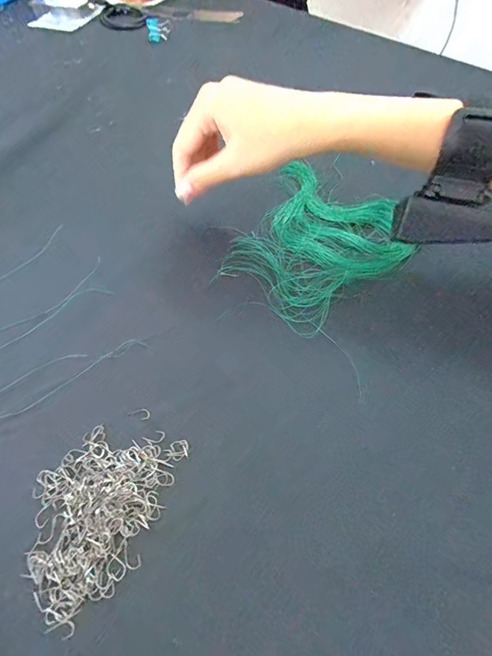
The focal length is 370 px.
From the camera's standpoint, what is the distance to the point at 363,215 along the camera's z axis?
1.105ft

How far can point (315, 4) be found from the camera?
1403 millimetres

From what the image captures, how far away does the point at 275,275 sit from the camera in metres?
0.304

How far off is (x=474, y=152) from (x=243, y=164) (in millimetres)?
145

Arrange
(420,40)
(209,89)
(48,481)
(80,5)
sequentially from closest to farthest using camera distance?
(48,481) < (209,89) < (80,5) < (420,40)

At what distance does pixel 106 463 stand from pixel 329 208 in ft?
0.929

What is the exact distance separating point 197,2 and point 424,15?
31.25 inches

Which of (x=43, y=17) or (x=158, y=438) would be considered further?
(x=43, y=17)

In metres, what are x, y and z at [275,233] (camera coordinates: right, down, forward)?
(0.027, -0.084, 0.329)

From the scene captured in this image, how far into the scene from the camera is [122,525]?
20.1cm

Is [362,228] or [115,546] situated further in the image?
[362,228]

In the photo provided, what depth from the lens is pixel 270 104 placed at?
0.792 feet

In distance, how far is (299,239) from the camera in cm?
32.3

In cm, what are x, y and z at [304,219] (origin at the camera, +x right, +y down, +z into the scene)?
(5.4, -10.0, 33.9)

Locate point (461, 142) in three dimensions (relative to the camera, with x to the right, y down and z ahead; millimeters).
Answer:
(134, -115, 229)

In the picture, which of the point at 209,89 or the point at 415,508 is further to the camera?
the point at 415,508

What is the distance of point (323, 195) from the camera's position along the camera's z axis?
1.181ft

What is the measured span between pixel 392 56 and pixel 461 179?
18.33 inches

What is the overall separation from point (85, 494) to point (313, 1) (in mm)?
1822

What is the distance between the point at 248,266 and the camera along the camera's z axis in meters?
0.310

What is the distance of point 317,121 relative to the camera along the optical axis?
23.5cm

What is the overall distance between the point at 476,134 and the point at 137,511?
0.297 meters

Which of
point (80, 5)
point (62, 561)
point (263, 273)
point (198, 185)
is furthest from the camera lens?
point (80, 5)
